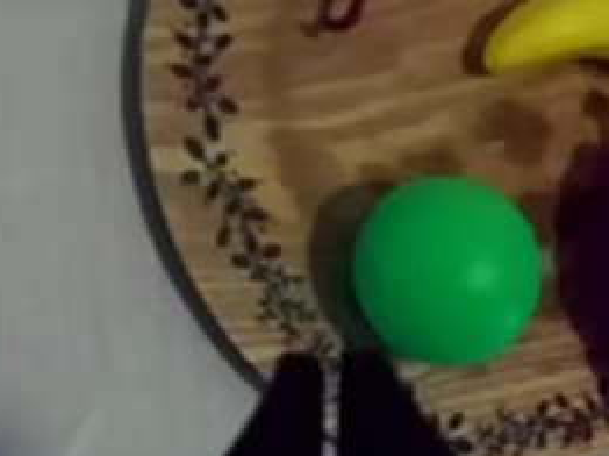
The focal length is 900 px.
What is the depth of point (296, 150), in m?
0.35
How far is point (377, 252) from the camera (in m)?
0.32
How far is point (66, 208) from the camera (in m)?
0.32
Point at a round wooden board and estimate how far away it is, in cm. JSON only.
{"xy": [294, 122], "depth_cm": 35.3}
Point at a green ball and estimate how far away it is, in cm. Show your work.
Pixel: (445, 275)
Endpoints: (354, 271), (540, 271)
Apparent size = 540 − 354 = 186 px
Physical size ≈ 6.8 cm
Depth = focal length × physical size / apparent size = 900 × 6.8 / 186 = 32.9 cm
